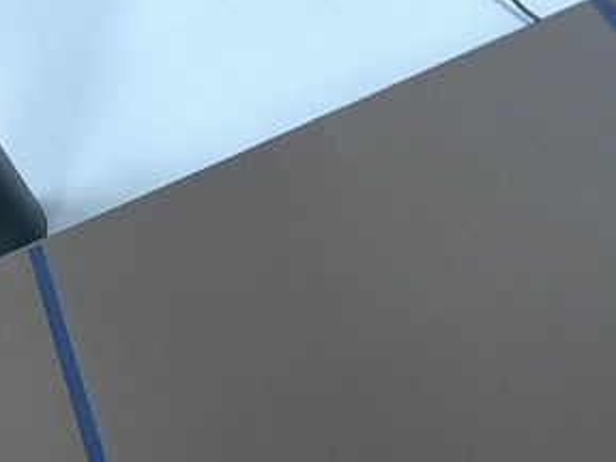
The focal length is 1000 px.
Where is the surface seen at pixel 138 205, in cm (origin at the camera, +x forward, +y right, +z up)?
(66.5, -11.4, 1.8)

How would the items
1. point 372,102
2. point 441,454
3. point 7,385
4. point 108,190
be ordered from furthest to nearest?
point 108,190
point 372,102
point 7,385
point 441,454

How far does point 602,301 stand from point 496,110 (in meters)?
0.152

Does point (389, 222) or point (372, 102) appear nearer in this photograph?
point (389, 222)

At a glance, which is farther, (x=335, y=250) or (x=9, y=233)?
(x=9, y=233)

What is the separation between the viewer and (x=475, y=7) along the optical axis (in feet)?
2.833

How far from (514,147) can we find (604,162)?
0.176 ft

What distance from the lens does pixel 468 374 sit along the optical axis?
568 millimetres

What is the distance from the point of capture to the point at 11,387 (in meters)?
0.601

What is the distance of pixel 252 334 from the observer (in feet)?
1.971

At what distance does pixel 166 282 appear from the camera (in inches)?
24.77

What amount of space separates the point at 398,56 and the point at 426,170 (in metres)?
0.220

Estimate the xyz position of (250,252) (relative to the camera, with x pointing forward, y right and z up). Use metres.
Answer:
(0.633, -0.037, -0.014)

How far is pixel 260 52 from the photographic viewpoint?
86.5 centimetres

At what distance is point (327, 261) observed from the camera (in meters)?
0.623

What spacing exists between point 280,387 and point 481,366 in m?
0.114

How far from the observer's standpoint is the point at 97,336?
0.614m

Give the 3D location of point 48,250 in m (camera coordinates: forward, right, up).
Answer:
(0.656, -0.174, -0.012)

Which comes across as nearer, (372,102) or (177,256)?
(177,256)

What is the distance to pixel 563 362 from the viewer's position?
56.7cm

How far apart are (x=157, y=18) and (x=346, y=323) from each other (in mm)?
424

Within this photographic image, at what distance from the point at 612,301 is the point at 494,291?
0.064 metres

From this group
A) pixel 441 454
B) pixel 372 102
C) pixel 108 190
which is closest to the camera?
pixel 441 454
